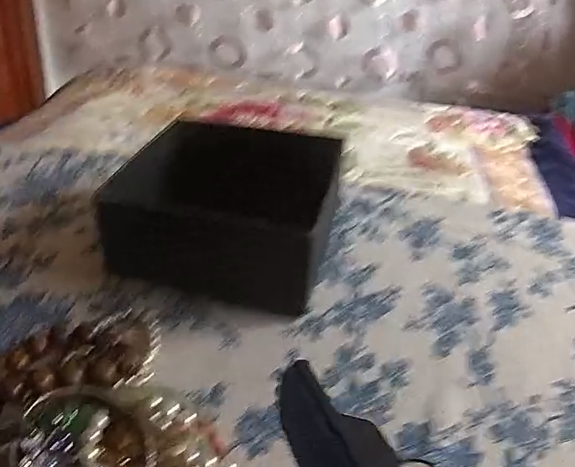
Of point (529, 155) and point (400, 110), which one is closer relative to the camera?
point (529, 155)

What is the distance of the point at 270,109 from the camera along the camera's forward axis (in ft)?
4.464

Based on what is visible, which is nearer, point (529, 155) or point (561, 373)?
point (561, 373)

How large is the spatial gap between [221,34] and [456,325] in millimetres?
2072

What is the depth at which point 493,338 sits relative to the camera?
28.4 cm

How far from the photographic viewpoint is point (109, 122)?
1.208m

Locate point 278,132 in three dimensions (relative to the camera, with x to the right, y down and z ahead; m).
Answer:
(-0.005, -0.071, 0.366)

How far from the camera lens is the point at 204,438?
19.7cm

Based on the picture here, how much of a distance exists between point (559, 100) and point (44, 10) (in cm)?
225.0

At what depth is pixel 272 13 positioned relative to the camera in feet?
6.725

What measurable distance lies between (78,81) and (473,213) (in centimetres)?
135.5

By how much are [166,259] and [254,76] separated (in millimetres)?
2043

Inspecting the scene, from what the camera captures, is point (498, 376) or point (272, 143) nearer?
point (498, 376)

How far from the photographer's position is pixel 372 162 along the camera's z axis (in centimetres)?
114.2

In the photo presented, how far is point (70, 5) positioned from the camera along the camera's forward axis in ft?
6.839

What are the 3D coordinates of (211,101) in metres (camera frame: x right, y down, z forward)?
(-0.202, -0.367, 1.398)

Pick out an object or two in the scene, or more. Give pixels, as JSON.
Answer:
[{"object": "pearl bangle", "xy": [93, 454]}]

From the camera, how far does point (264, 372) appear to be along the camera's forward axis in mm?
254
